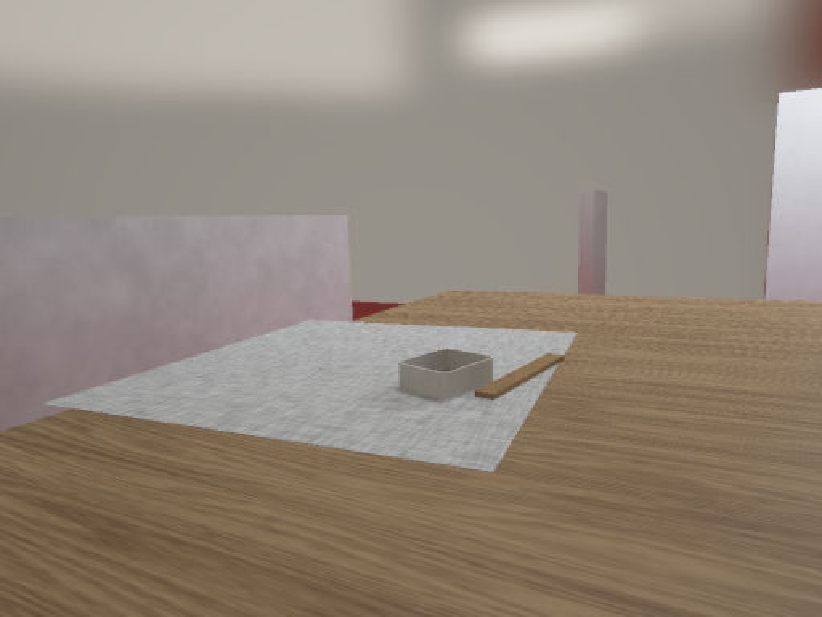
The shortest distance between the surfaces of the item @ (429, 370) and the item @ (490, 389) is 0.008 m.
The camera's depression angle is 9°.
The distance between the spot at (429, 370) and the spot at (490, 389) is 0.052 m.
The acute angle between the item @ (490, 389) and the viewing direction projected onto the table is 37°.
